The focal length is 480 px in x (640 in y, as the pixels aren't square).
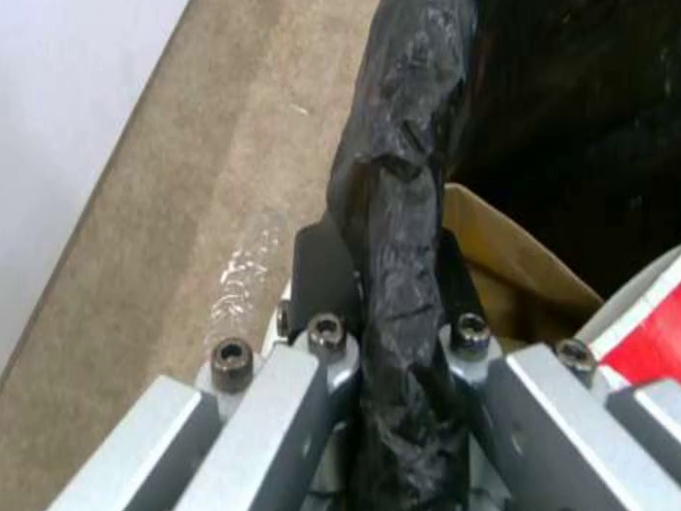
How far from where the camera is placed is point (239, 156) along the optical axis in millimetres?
628

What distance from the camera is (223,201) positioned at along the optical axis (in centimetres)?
59.9

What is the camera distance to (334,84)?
0.701 m

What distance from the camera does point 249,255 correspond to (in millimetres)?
575

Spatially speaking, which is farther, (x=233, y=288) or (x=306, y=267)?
(x=233, y=288)

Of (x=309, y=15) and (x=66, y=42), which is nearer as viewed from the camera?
(x=66, y=42)

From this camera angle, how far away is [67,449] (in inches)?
18.79

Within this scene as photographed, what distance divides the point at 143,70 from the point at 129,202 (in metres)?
0.146

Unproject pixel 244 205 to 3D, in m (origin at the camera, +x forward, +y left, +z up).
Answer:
(0.600, 0.124, 0.048)

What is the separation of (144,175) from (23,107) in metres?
0.176

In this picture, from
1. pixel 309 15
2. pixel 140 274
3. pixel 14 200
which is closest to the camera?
pixel 14 200

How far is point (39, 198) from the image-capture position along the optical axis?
0.489 metres

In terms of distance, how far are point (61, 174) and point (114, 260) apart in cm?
9.3

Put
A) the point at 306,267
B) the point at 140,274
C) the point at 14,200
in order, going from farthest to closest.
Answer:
the point at 140,274 > the point at 14,200 > the point at 306,267

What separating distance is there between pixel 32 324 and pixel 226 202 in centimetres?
24.0

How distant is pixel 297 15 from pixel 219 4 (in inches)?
4.92

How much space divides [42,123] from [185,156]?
183mm

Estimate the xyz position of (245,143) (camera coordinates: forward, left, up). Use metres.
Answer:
(0.636, 0.131, 0.114)

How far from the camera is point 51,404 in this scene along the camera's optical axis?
1.612 feet

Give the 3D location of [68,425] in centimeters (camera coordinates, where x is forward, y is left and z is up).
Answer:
(48.5, 28.1, -13.2)

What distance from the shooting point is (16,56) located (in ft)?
1.356

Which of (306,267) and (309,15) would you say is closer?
(306,267)

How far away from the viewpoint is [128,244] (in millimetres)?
565
